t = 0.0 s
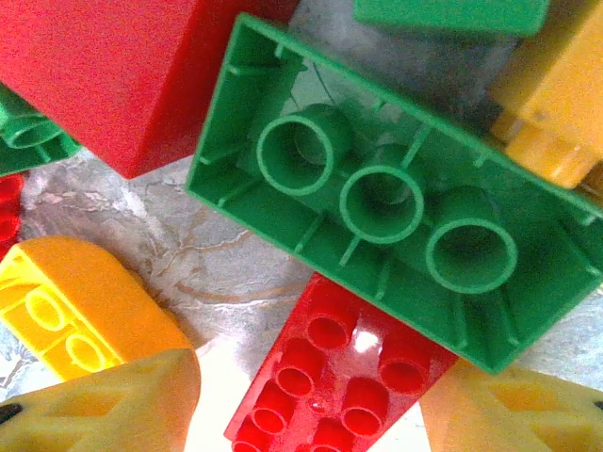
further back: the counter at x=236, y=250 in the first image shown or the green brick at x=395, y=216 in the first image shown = The counter.
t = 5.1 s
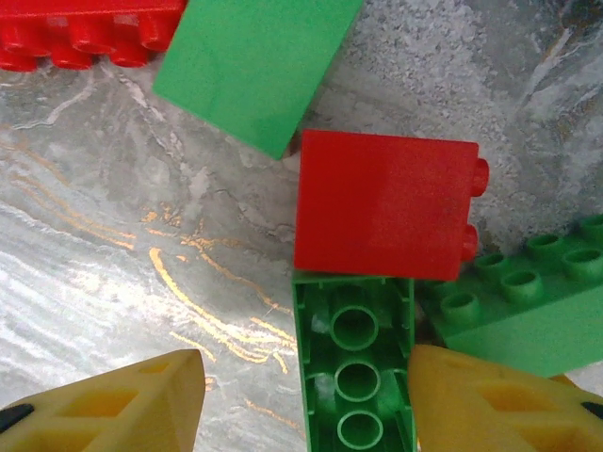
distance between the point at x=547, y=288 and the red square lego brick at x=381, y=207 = 0.049m.
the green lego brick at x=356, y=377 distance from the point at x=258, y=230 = 0.053m.
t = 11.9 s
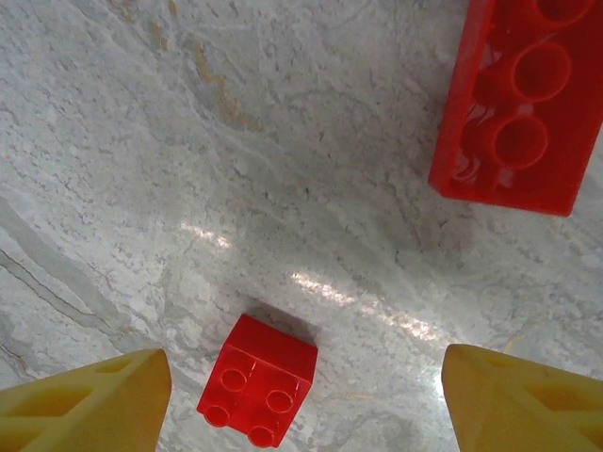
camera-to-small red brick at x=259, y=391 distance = 0.121m.
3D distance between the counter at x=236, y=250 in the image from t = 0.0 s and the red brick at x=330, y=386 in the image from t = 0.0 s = 0.041m.
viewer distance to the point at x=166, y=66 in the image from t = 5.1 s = 0.078m.
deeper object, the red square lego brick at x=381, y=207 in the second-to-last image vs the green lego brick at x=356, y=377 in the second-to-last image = The green lego brick.
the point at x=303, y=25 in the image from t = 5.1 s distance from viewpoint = 0.075m.
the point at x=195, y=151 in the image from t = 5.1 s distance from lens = 0.112m.
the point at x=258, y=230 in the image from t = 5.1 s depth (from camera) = 0.116m.
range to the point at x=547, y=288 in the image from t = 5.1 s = 0.091m.
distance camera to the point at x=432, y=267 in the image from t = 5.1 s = 0.084m.
